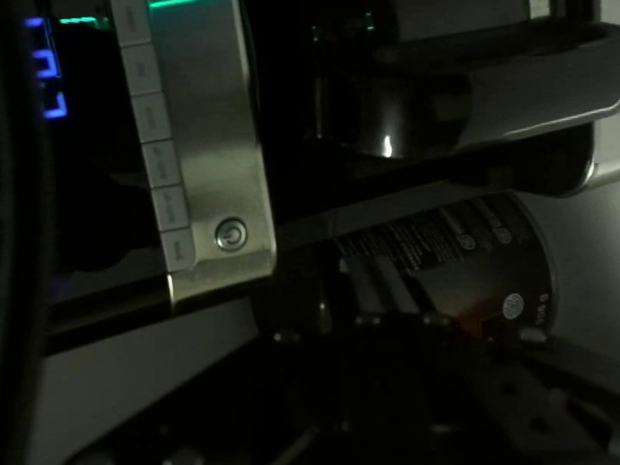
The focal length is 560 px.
**Question:** please estimate depth for the point at (x=248, y=293)
[cm] Return JSON.
**Answer:** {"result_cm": 22.1}

**Question:** From where the camera is, is the point at (x=550, y=174) the more distant one compared to the point at (x=201, y=134)? Return JSON.
**Answer:** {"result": true}

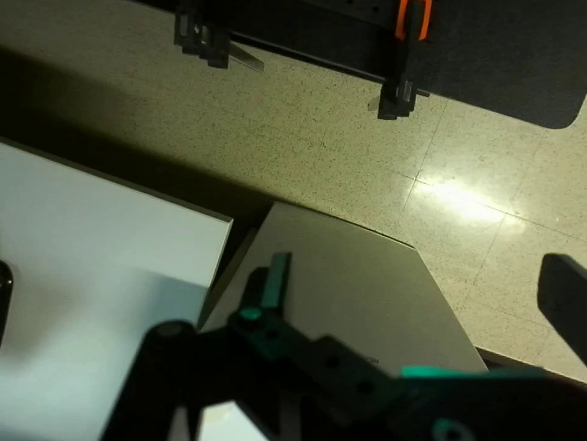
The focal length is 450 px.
**Question:** please estimate depth for the point at (x=84, y=21)
[cm] Return JSON.
**Answer:** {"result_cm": 138.2}

**Question:** From where the camera is, is the white box-shaped fridge seen at (x=362, y=282) the more distant one compared to the point at (x=104, y=390)? Return JSON.
**Answer:** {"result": true}

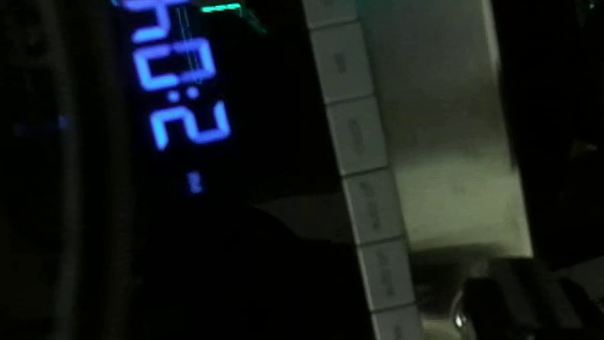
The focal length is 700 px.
**Question:** please estimate depth for the point at (x=133, y=50)
[cm] Return JSON.
**Answer:** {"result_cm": 14.9}

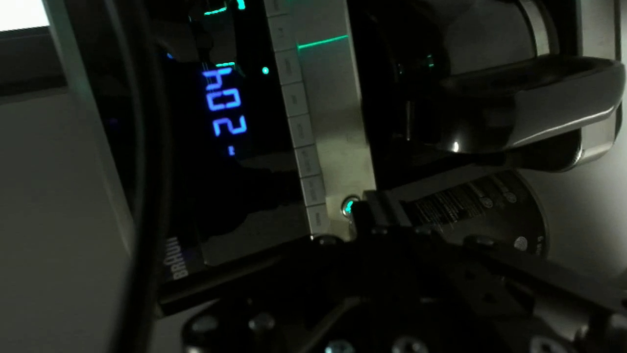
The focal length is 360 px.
**Question:** please estimate depth for the point at (x=490, y=92)
[cm] Return JSON.
**Answer:** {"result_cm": 19.1}

